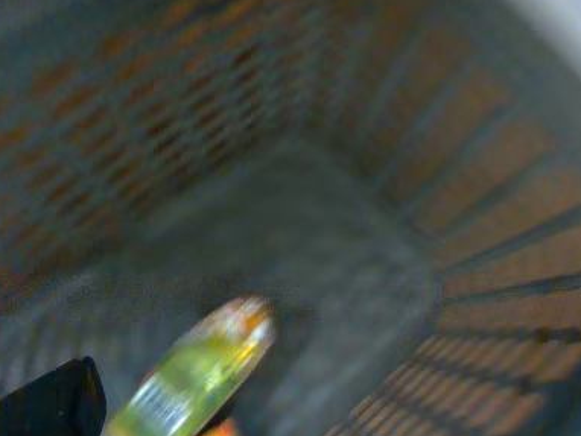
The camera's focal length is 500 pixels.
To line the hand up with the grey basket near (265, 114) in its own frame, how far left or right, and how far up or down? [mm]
Go 71 millimetres left and 39 millimetres down.
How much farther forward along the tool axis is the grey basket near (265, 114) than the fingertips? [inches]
13.1 inches.
